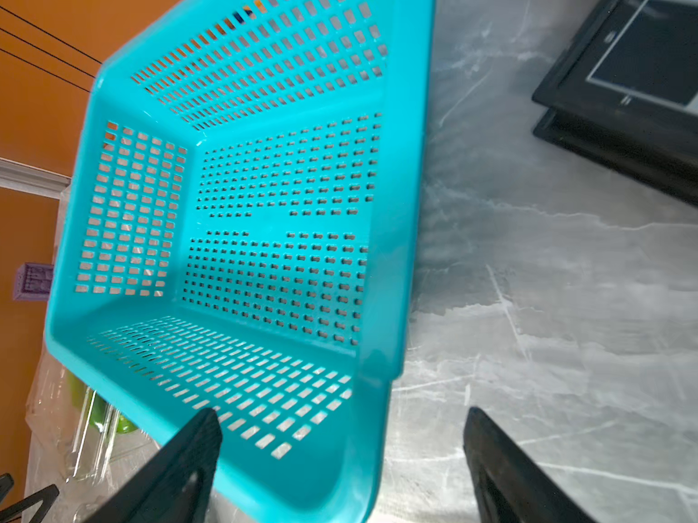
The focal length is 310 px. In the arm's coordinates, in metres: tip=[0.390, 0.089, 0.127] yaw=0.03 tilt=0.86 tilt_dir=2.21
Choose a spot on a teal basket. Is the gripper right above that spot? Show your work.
Teal basket: pixel (393, 219)
Spot straight below the gripper: (360, 417)
Error right in the picture ≈ 0.015 m
Error up in the picture ≈ 0.063 m
Picture right, in the arm's axes = (cos(yaw), sin(yaw)) = (cos(0.03), sin(0.03)) = (1.000, 0.030)
Picture up, in the arm's axes = (-sin(yaw), cos(yaw)) = (-0.030, 1.000)
Move = error right × picture right + error up × picture up = 0.015 × (1.000, 0.030) + 0.063 × (-0.030, 1.000) = (0.013, 0.063) m
Target = tip + move = (0.390, 0.089) + (0.013, 0.063) = (0.403, 0.152) m
Distance to move = √(0.013² + 0.063²) = 0.064 m
Lined up (within 0.02 m)? 0.064 ≥ 0.02, so no
